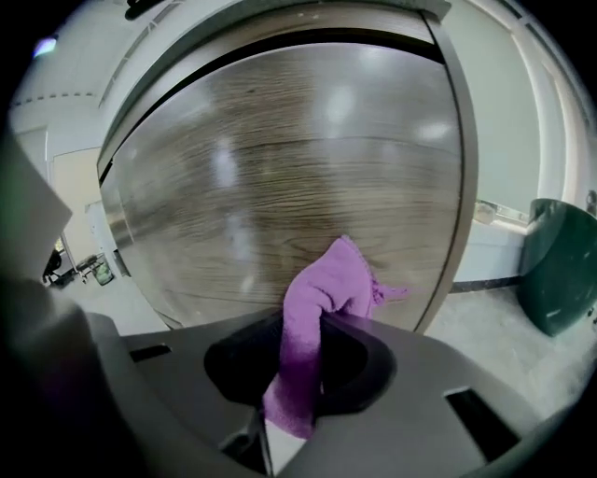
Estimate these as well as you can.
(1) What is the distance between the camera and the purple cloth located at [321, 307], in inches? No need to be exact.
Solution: 4 in
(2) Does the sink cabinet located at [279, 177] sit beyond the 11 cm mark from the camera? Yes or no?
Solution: No
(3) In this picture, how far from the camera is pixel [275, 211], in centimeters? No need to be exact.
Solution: 9 cm
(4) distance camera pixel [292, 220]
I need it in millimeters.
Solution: 96 mm
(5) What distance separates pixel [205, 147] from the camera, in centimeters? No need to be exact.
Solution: 8 cm
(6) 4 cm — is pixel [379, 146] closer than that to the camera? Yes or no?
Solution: No
